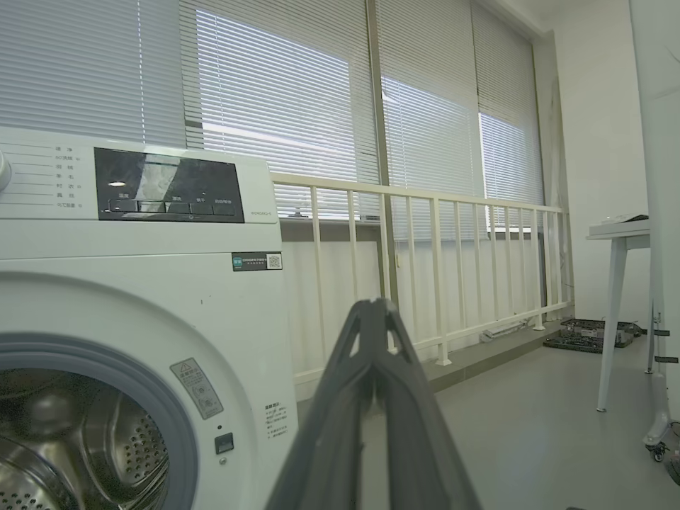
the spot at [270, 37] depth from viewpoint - 127.3 centimeters
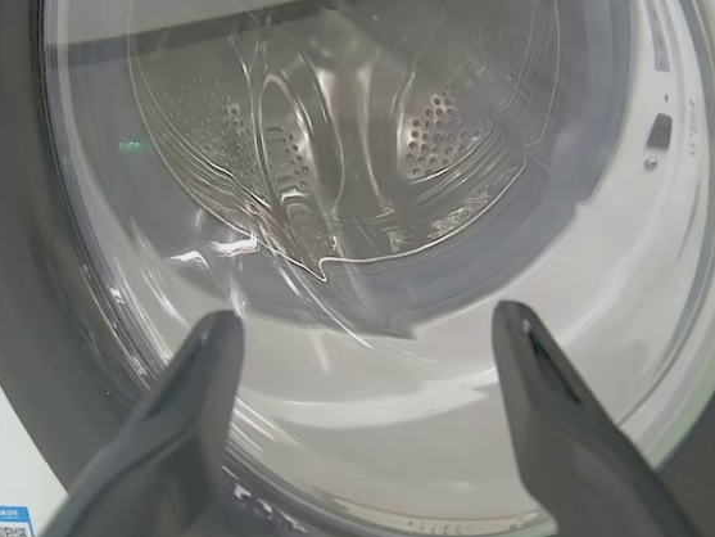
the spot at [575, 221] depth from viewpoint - 41.9 centimeters
